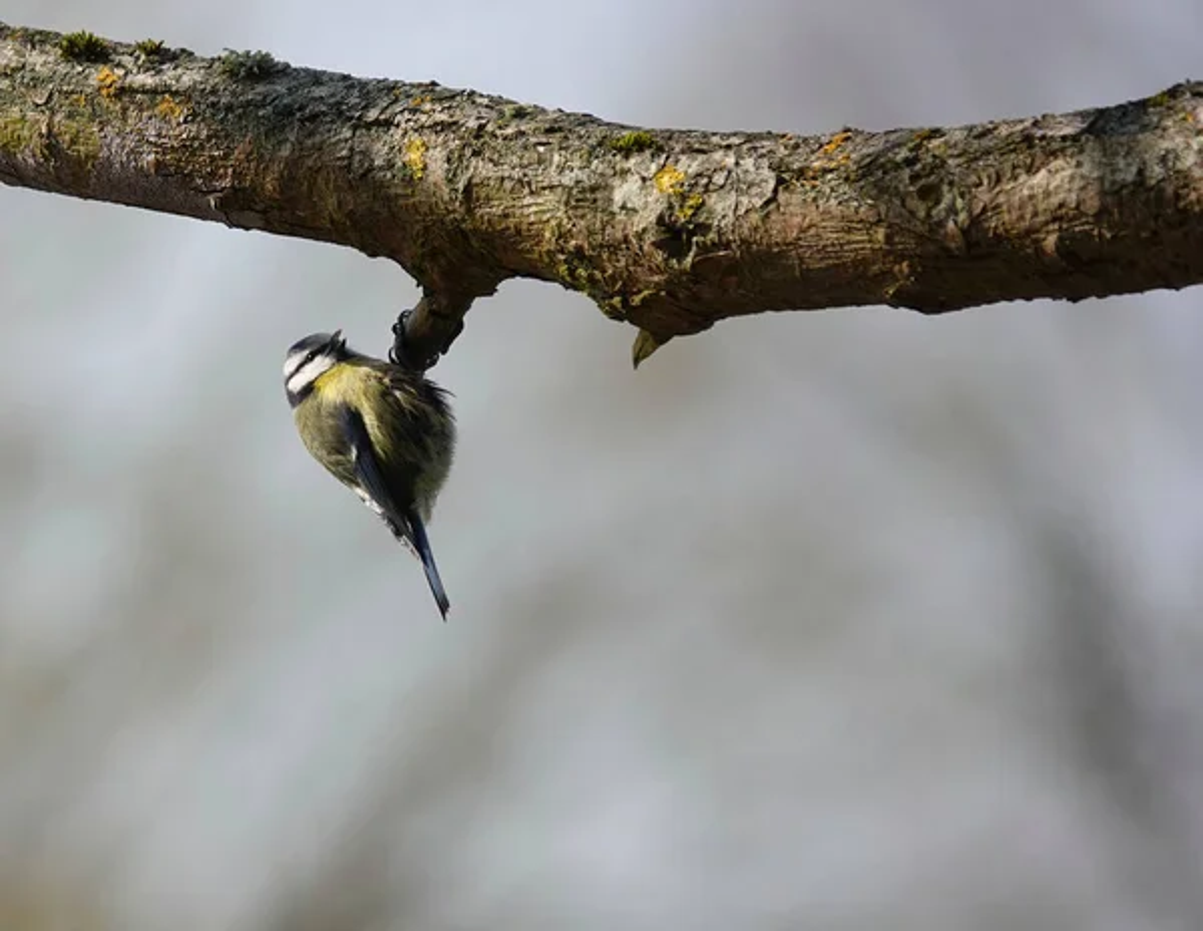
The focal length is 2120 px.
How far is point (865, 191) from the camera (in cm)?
49.9
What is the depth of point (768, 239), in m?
0.51
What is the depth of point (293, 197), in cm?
58.9
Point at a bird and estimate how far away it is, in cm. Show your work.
Pixel: (375, 436)
Endpoints: (311, 334), (450, 606)
Size in the image = sqrt((450 - 311)^2 + (606 - 334)^2) = 305 px
Real size: about 11.2 cm
Depth = focal length * real size / size in the image = 2120 * 11.2 / 305 = 77.8 cm
